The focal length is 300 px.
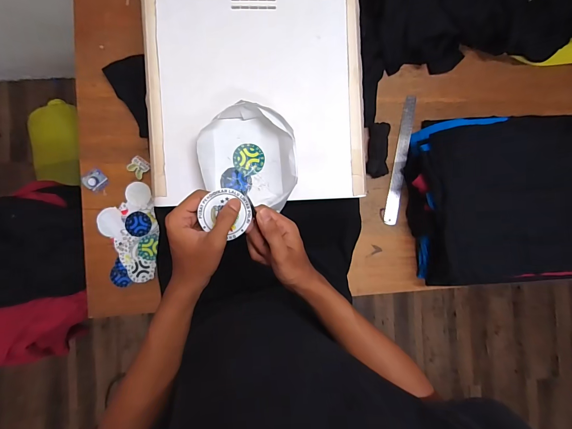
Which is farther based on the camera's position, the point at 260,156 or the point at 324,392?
the point at 260,156

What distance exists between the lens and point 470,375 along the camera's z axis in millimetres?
1623

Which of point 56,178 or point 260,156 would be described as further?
point 56,178

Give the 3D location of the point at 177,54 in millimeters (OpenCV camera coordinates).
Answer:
(-197, -289, 542)

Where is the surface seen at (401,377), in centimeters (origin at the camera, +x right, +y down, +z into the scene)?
(15.4, 21.8, 40.8)

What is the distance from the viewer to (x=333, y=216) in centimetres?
70.4

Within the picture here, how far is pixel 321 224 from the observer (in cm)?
71.4

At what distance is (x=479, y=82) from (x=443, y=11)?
0.695 ft

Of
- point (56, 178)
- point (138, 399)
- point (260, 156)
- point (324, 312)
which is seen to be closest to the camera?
point (138, 399)

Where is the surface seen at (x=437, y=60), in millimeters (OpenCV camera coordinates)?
(366, -374, 750)

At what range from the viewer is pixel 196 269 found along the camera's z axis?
354 millimetres

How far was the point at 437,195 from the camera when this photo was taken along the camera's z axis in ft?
2.120

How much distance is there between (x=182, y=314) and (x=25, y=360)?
0.801m

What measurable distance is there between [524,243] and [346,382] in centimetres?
62.4

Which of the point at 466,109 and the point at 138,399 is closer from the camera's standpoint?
the point at 138,399

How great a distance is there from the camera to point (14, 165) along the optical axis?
135.8 cm

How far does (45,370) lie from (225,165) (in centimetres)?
148.8

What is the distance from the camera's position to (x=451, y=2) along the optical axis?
26.14 inches

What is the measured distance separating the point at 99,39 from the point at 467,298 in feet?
6.088

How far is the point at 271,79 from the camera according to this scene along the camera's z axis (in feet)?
1.864

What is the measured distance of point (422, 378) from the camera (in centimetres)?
41.6

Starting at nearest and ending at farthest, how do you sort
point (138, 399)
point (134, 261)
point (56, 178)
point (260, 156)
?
point (138, 399) < point (260, 156) < point (134, 261) < point (56, 178)

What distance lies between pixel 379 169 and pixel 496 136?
0.255 meters
